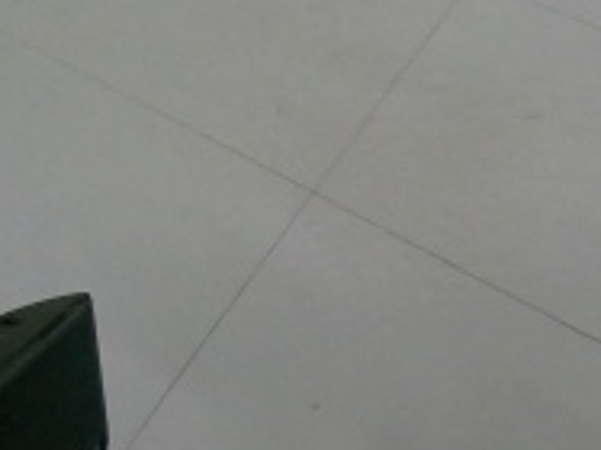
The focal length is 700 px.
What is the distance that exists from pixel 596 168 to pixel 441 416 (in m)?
0.083

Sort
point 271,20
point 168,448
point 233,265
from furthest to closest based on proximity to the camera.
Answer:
point 271,20 > point 233,265 > point 168,448

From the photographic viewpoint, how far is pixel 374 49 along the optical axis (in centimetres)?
22.0

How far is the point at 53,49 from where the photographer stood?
237 millimetres

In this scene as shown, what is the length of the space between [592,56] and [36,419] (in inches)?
7.47

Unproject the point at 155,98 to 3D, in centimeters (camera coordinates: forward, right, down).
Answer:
(22.2, -4.3, -3.8)

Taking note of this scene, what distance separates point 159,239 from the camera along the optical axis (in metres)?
0.199

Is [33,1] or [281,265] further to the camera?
[33,1]

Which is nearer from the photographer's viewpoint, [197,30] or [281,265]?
[281,265]

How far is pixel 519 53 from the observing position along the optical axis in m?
0.212

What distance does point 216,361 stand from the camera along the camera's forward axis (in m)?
0.180

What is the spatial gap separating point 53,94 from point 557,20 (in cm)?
15.8

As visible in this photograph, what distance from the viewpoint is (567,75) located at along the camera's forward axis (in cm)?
20.6

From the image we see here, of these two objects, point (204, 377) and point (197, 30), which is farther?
point (197, 30)

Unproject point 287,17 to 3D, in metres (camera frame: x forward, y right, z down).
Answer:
(0.231, -0.003, -0.066)

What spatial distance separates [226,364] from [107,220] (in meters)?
0.057

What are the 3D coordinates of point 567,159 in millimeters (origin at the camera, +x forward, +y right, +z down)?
(193, 75, -19)

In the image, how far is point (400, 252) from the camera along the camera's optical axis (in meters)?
0.187

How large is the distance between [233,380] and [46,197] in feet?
0.263

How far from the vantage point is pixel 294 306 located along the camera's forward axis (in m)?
0.184

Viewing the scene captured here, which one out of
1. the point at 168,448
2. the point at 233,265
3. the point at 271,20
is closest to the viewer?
the point at 168,448

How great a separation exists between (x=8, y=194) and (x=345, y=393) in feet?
0.380

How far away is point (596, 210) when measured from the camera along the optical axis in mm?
184
